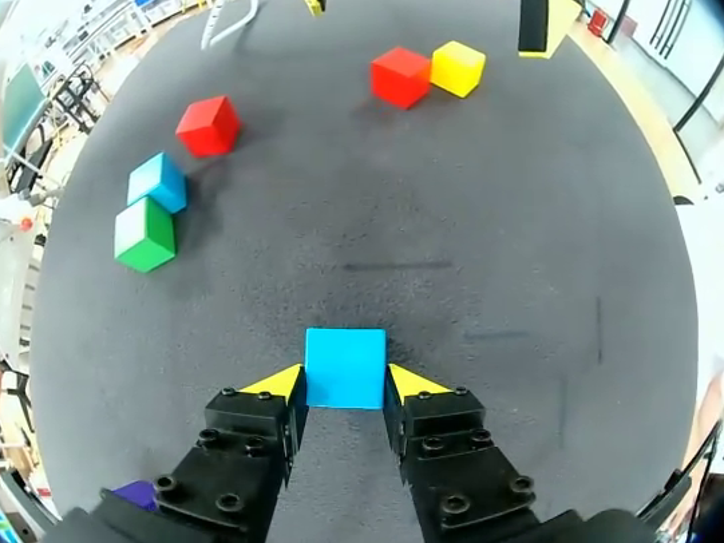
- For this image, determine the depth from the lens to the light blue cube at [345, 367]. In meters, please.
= 0.094
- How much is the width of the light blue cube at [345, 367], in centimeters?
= 2.9
